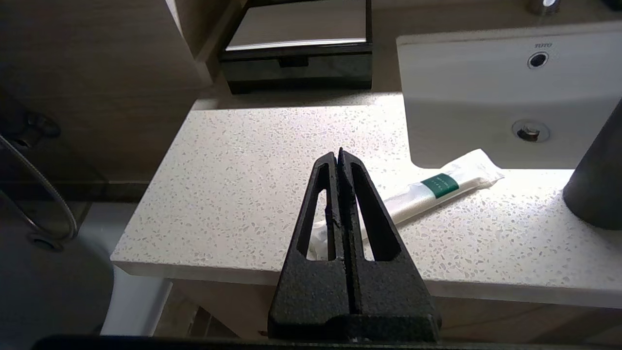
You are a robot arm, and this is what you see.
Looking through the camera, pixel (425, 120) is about 60.3 centimetres away.
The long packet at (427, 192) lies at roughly 31.4 centimetres from the camera.
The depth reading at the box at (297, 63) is 43.4 centimetres.
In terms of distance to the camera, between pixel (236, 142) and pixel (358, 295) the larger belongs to pixel (236, 142).
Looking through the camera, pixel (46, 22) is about 45.7 centimetres away.
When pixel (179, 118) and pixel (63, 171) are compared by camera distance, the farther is pixel (63, 171).
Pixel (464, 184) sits 31.7 centimetres from the camera.
